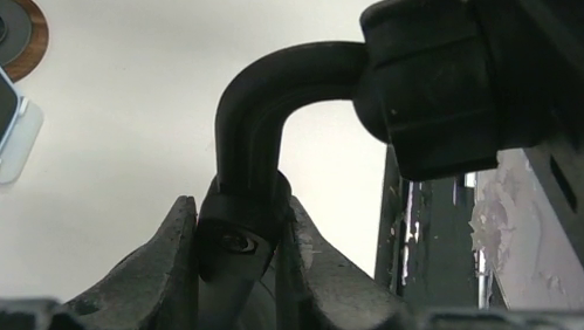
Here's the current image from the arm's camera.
far object the spot at (461, 40) vs the spot at (38, 100) = the spot at (38, 100)
camera-nearest of the spot at (447, 89) and the spot at (15, 201) = the spot at (447, 89)
estimated depth of the spot at (329, 64) = 11.0 centimeters
